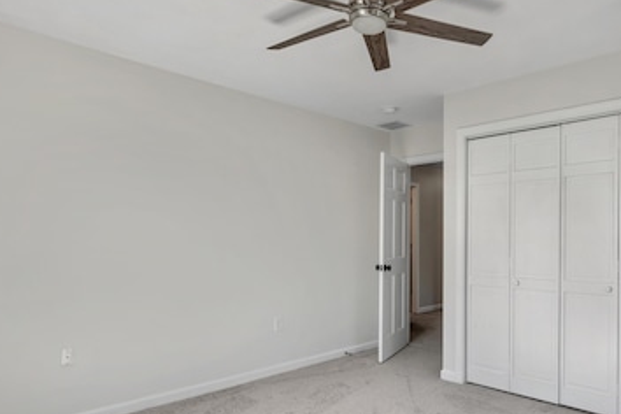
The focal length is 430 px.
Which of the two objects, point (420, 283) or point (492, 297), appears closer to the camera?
point (492, 297)

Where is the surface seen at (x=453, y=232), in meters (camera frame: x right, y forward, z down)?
(1.29, 3.64, 0.23)

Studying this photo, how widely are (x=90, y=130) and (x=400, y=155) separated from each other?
311cm

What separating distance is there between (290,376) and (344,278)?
1.19m

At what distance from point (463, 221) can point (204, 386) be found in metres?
2.56

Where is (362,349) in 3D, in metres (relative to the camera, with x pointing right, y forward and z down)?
(0.61, 4.58, 1.59)

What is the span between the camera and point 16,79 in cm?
298

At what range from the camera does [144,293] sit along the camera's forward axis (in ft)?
10.9

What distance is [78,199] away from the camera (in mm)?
3124

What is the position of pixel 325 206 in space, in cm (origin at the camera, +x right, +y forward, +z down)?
(20, 444, 1)

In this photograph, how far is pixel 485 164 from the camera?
3.50m

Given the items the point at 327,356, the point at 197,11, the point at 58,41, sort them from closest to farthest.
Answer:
the point at 197,11
the point at 58,41
the point at 327,356

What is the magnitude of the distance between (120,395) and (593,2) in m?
3.89

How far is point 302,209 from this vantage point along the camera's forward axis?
4.26 metres

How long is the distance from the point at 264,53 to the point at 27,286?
2.13 metres

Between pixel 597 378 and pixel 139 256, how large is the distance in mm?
3433

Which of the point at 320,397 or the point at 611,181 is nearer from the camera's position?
the point at 611,181

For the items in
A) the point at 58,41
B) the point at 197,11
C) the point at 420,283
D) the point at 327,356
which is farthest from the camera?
the point at 420,283

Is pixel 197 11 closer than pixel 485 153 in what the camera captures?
Yes

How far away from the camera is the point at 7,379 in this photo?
9.18 feet

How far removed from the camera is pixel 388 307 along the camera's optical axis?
4.27 metres

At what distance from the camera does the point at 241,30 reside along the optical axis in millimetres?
2783

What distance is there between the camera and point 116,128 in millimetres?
3317
